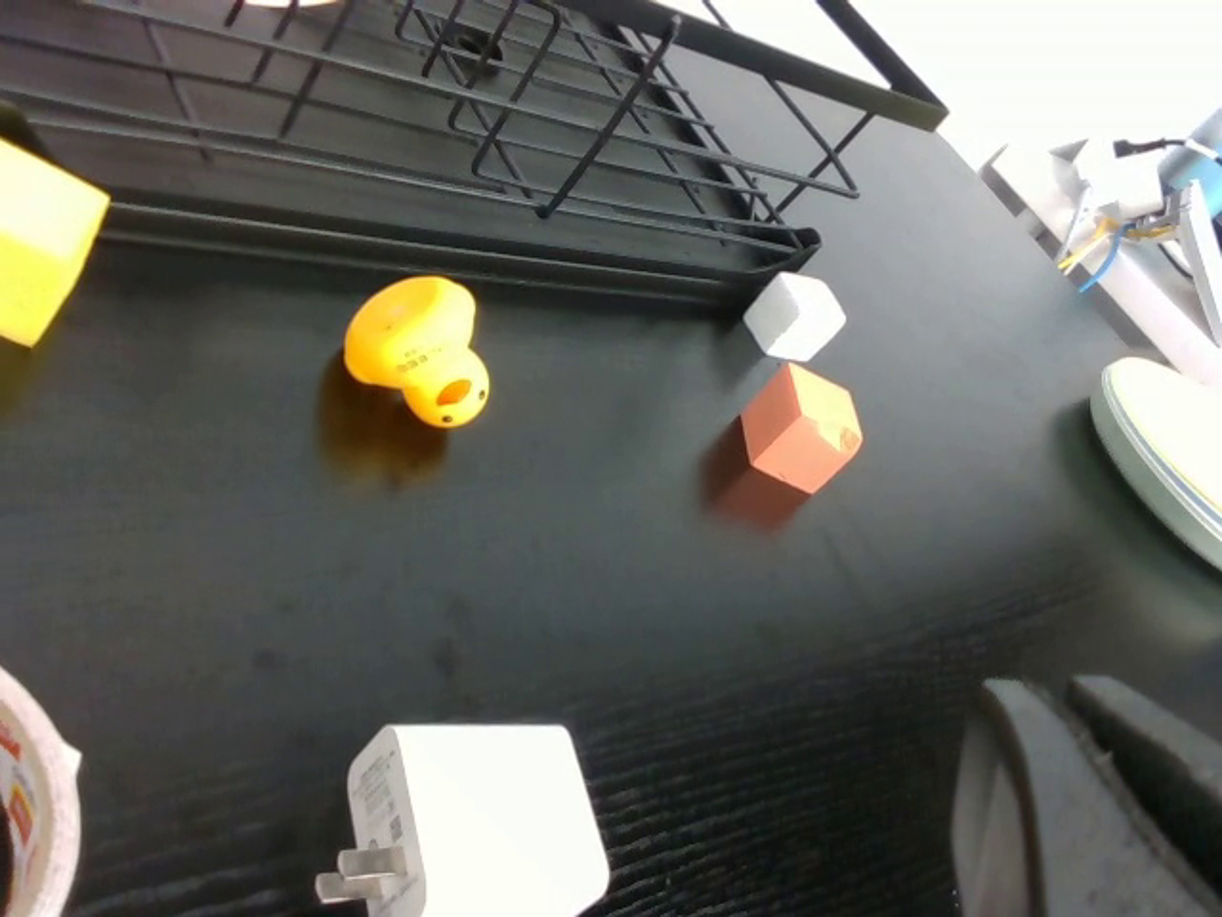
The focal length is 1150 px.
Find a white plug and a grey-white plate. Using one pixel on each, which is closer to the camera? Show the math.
White plug: at (468, 820), depth ~ 26.9 cm
Grey-white plate: at (1169, 449), depth ~ 75.3 cm
Depths: 26.9 < 75.3
Closer to the camera: white plug
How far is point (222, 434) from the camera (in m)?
0.35
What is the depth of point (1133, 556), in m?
0.68
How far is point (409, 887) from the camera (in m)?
0.26
